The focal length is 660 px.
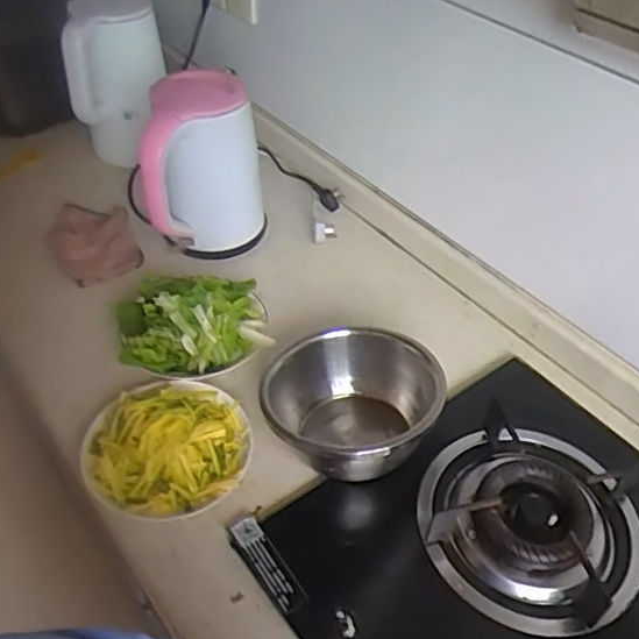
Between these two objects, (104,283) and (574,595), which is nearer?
(574,595)

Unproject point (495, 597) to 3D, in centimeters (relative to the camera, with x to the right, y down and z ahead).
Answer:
(17.4, 27.5, 63.8)

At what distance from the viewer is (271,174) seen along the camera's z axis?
1.169 m

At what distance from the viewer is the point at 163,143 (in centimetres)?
97.4

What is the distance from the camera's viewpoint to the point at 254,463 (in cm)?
75.4

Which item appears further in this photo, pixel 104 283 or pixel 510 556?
pixel 104 283

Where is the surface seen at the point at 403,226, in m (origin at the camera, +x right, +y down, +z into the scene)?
(0.134, -0.149, 1.049)

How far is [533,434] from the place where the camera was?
0.772m

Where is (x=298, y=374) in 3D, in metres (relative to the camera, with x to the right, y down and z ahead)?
(-0.025, 0.066, 0.788)

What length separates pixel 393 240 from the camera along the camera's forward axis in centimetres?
104.9

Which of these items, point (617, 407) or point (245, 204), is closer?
point (617, 407)

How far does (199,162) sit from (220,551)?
1.891ft

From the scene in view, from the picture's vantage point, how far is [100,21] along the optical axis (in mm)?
1184

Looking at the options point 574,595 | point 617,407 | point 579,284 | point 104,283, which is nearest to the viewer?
point 574,595

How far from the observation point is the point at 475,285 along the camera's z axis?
958 mm

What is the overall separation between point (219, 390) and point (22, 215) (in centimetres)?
83.0

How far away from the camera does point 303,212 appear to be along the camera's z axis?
107.7 cm

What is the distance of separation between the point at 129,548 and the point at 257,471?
0.158m

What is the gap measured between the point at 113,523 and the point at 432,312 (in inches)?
20.68

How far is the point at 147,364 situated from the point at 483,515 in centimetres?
42.7

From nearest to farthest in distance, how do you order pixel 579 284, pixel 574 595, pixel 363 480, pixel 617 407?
pixel 574 595 < pixel 363 480 < pixel 617 407 < pixel 579 284

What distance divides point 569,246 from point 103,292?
4.229 feet

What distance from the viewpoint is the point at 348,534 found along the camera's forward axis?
0.759m
